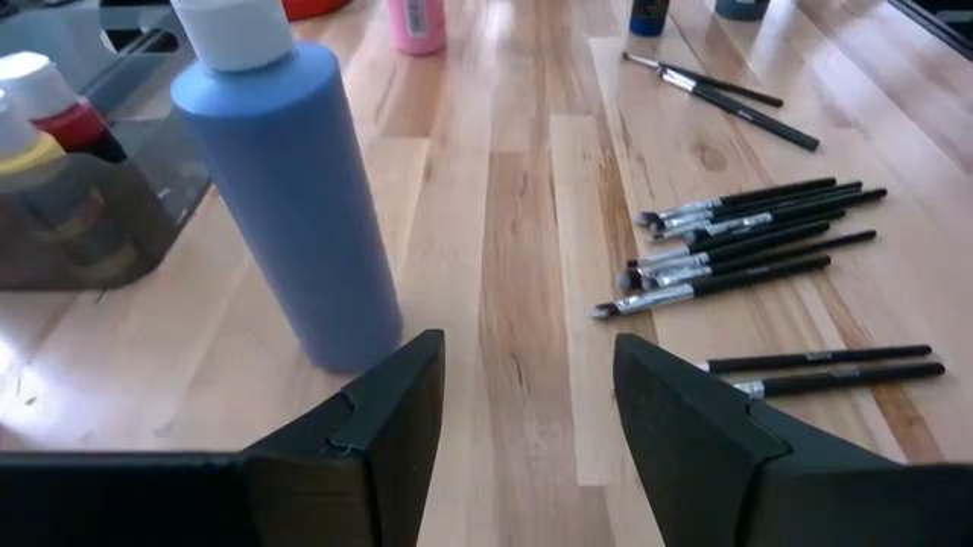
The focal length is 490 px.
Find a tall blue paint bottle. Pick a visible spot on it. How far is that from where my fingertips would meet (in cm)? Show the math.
Where the fingertips would meet: pixel (535, 364), depth ≈ 11.0 cm
Tall blue paint bottle: pixel (289, 198), depth ≈ 15.7 cm
Forward = object depth - fingertip depth = 15.7 - 11.0 = 4.7 cm
Right of the fingertips ≈ -7.4 cm
Down from the fingertips ≈ -4.5 cm
Straight-line distance = √(forward² + right² + down²) = √(4.7² + (-7.4)² + (-4.5)²) = 9.9 cm
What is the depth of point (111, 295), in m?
0.271
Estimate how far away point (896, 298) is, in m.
0.252
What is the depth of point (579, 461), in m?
0.202
